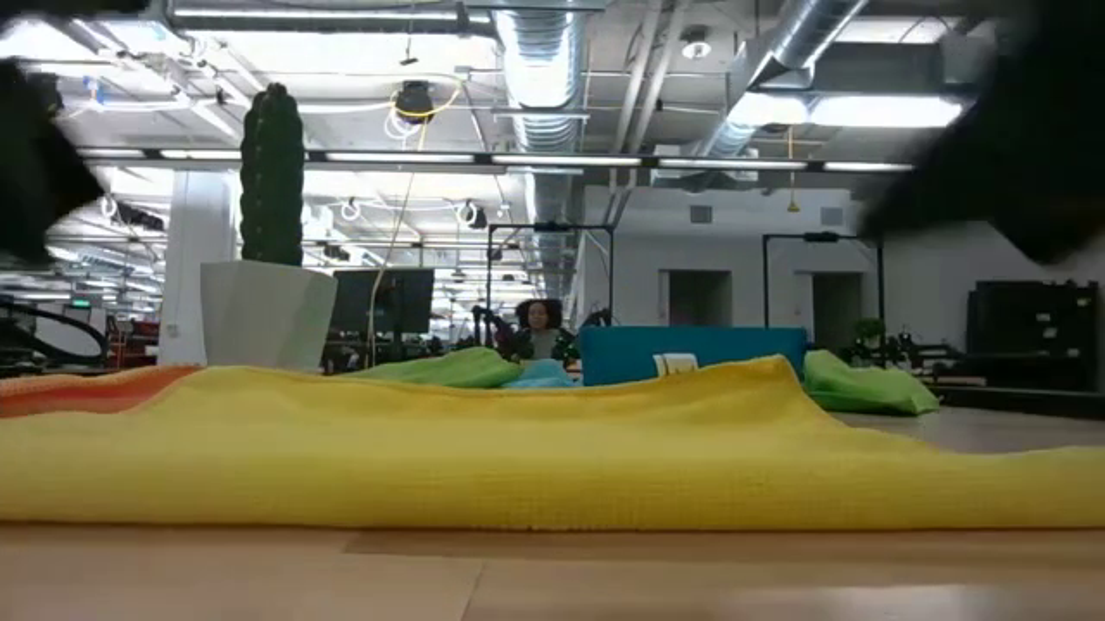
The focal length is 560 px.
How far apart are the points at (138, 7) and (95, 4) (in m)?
0.013
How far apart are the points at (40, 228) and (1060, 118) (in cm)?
25.8
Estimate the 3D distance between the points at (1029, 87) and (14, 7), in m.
0.309
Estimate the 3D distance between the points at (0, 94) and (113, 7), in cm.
5.9
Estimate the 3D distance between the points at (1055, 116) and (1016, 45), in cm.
2.1
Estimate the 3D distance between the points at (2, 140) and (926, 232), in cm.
25.5
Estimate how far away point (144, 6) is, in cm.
20.3
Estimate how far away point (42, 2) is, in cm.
19.0
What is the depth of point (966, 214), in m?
0.164
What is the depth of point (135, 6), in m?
0.203
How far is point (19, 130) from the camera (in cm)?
16.6
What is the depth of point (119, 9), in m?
0.201
